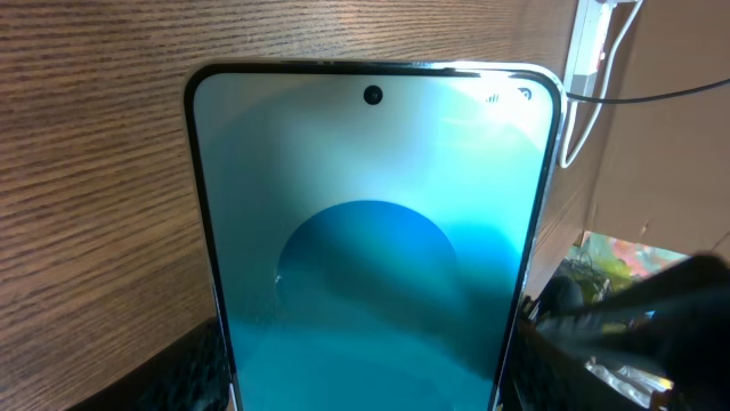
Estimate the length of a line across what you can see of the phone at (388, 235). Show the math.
Physical size ≈ 6.8 cm
Opposite edges: (205, 235), (535, 235)
Apparent size = 535 - 205 = 330 px
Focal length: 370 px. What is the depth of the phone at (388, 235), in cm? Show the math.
Depth = focal length × physical size / apparent size = 370 × 6.8 / 330 = 7.6 cm
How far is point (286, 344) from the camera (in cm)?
8.5
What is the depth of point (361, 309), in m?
0.081
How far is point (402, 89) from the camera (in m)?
0.065
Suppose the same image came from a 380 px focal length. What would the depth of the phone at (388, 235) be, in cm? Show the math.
Depth = focal length × physical size / apparent size = 380 × 6.8 / 330 = 7.8 cm
